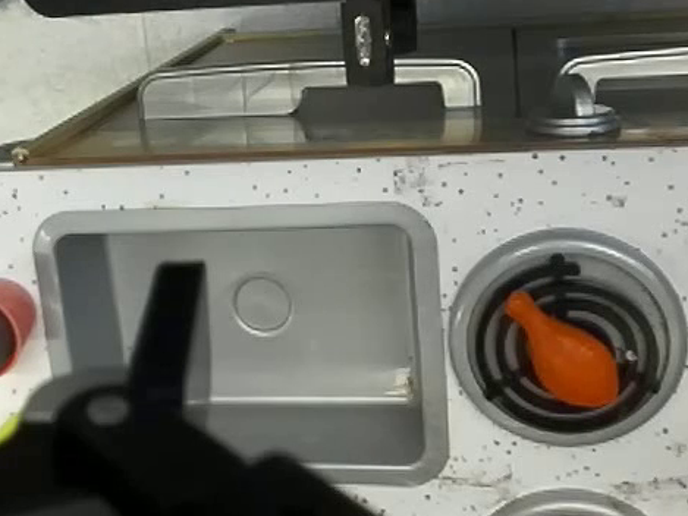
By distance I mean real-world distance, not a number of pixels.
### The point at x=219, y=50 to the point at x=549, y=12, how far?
approximately 30.2 centimeters

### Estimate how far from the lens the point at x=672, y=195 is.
approximately 58.7 centimeters

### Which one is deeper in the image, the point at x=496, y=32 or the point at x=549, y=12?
the point at x=549, y=12

